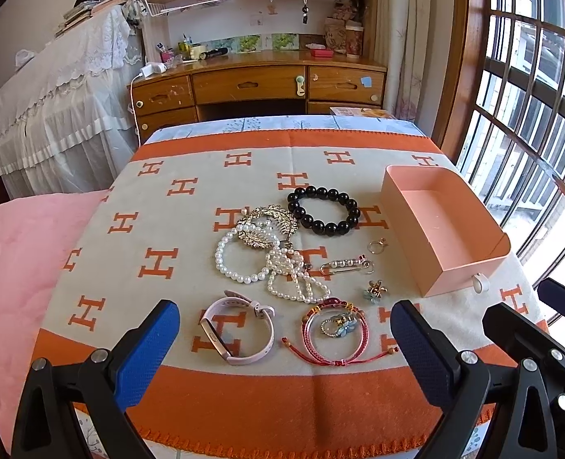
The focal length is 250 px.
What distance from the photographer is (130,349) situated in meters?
0.067

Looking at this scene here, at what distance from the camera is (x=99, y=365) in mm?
56

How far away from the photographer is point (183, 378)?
184mm

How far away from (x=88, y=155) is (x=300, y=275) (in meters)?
1.401

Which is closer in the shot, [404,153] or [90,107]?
[404,153]

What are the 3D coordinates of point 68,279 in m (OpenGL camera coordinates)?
(-0.299, -0.069, -0.253)

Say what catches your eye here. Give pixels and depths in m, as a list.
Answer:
- silver leaf brooch (268, 226): 0.308 m
- blue flower charm (342, 324): 0.215 m

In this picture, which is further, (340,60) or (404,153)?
(340,60)

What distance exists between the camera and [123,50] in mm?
855

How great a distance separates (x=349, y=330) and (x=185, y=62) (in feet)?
4.843

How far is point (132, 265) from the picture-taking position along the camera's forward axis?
272mm

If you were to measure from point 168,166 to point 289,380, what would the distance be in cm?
40.4

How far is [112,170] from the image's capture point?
109.6cm

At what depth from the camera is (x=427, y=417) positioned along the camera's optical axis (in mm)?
145

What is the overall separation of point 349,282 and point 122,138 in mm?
1307

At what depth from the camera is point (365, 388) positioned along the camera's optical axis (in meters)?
0.174

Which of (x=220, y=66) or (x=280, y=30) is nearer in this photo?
(x=220, y=66)

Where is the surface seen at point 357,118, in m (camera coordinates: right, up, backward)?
(0.182, 0.272, -0.556)
